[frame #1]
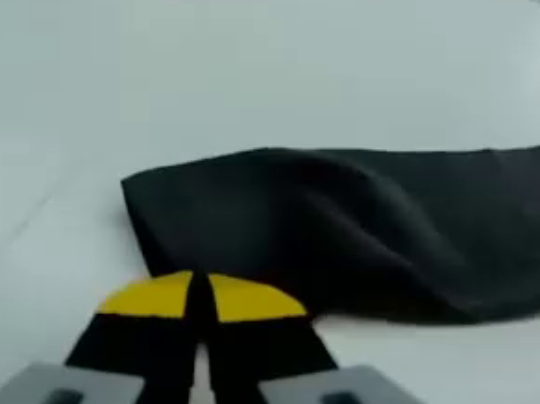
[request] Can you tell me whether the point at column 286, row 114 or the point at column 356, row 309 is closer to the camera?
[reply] That's the point at column 356, row 309.
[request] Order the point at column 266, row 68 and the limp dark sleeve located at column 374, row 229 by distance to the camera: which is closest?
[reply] Pretty sure it's the limp dark sleeve located at column 374, row 229.
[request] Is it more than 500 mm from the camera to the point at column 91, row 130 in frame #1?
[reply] no
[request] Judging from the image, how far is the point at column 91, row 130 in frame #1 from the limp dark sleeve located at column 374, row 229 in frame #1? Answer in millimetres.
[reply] It's about 164 mm.
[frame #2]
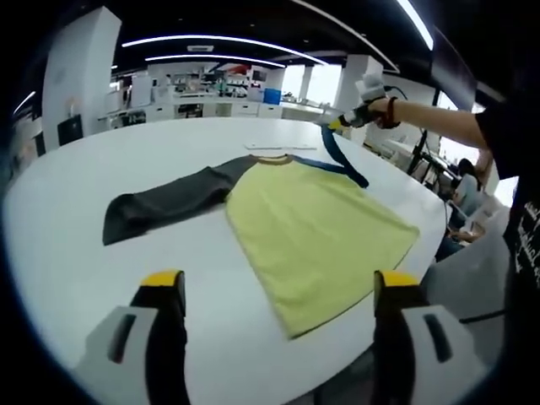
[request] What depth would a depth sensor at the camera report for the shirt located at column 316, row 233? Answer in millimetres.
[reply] The shirt located at column 316, row 233 sits about 285 mm away.
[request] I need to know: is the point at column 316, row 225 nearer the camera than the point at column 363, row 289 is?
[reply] no
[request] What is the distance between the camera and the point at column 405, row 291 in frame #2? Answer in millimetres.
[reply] That's 67 mm.
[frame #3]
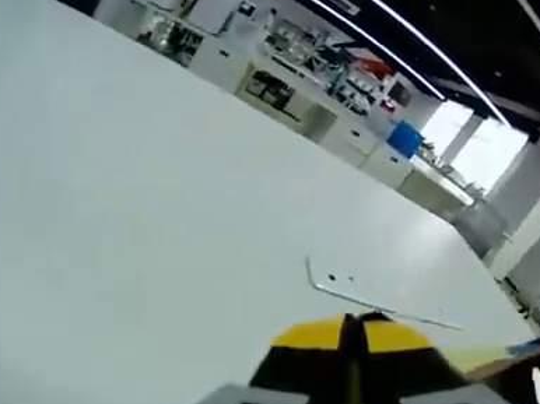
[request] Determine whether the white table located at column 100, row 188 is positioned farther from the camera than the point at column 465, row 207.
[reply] no
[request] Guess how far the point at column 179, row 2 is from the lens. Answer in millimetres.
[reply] I'd say 1856 mm.
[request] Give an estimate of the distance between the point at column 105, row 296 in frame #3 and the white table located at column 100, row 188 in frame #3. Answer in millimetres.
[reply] Roughly 128 mm in a straight line.
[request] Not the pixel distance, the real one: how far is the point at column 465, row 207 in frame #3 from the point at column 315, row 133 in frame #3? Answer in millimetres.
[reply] That's roughly 1734 mm.
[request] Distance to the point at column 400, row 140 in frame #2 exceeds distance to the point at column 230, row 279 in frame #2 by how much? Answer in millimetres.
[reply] 2510 mm more distance.
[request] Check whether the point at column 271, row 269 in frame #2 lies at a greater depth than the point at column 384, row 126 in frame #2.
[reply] no
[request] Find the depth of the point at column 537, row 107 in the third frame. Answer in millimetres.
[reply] It's about 3031 mm away.
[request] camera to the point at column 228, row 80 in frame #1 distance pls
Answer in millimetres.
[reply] 262 mm.
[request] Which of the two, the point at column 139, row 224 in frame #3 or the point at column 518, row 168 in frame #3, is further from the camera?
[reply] It would be the point at column 518, row 168 in frame #3.
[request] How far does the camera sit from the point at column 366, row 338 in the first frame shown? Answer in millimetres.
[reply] The camera is 158 mm from the point at column 366, row 338 in the first frame shown.
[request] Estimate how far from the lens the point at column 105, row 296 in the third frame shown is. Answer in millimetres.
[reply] I'd estimate 189 mm.
